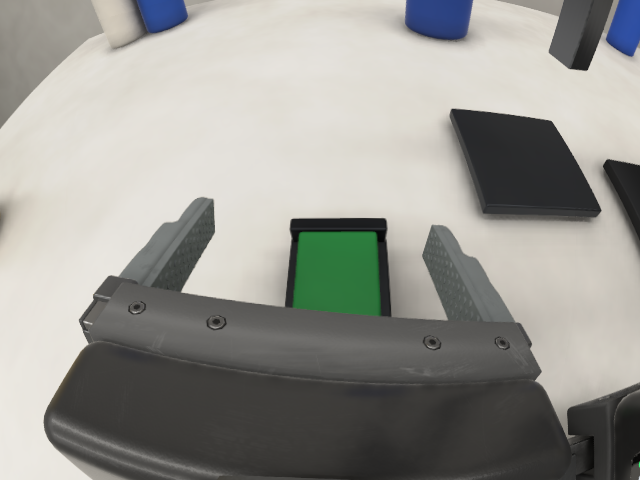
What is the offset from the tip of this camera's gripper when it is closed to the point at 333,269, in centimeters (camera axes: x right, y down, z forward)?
(0.6, 2.2, 0.5)

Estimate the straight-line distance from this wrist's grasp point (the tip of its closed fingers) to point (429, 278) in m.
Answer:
0.10

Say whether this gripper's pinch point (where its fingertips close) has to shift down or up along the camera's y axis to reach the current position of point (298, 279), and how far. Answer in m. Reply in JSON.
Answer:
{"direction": "down", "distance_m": 0.027}

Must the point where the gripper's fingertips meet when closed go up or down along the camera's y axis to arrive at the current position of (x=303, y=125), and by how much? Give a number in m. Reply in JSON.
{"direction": "up", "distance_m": 0.111}

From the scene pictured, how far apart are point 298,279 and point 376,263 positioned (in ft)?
0.14

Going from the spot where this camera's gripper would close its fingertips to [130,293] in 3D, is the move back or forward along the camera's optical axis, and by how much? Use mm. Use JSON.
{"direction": "back", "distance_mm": 91}

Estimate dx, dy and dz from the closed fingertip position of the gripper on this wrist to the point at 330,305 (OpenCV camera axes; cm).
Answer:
(0.4, 3.9, -0.5)

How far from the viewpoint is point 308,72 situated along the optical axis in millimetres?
381

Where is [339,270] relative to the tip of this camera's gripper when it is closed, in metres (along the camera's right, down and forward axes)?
(0.009, 0.022, 0.005)

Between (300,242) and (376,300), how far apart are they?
2.08 inches

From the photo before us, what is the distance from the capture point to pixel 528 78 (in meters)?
0.37

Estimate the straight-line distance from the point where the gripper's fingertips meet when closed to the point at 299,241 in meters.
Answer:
0.02

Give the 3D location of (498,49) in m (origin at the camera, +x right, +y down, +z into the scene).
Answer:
(0.298, -0.318, 0.422)

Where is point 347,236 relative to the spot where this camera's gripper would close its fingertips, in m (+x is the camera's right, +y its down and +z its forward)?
(0.014, 0.004, 0.016)

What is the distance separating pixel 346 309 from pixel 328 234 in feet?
0.15

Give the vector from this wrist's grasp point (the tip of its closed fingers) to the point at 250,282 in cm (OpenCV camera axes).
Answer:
(-5.1, 3.6, 6.3)

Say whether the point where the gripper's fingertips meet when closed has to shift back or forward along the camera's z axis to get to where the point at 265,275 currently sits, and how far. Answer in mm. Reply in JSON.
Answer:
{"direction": "forward", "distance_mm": 65}

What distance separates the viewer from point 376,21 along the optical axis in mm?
482

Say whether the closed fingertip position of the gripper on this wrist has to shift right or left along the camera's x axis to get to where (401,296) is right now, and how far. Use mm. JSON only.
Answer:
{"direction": "right", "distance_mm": 54}

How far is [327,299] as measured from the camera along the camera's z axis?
160 mm
